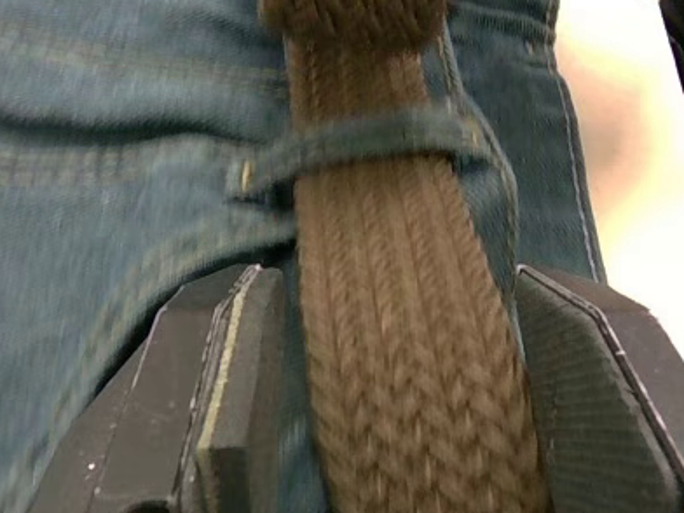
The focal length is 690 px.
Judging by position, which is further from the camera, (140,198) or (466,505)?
(140,198)

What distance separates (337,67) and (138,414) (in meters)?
0.103

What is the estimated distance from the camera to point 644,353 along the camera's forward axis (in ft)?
0.223

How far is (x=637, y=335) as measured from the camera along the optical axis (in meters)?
0.070

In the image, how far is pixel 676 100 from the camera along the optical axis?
0.246 m

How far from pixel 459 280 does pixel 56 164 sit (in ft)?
0.328

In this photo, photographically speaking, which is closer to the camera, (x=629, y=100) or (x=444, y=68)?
(x=444, y=68)

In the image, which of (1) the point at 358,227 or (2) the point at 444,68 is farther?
(2) the point at 444,68

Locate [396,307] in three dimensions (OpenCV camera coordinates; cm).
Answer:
(0.8, 0.8, 10.7)

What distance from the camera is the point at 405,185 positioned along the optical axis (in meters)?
0.129

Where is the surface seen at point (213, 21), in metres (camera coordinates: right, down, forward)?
(-0.035, -0.065, 0.191)

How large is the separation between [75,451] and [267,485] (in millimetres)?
19

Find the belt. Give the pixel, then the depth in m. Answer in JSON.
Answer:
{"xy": [414, 367], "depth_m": 0.100}

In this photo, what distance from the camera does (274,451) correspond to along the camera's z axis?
7.5 centimetres

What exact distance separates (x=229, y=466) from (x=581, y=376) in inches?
1.49

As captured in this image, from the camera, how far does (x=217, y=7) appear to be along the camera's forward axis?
7.67 inches

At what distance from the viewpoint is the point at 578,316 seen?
7.5 cm

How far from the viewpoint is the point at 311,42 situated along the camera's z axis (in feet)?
0.492
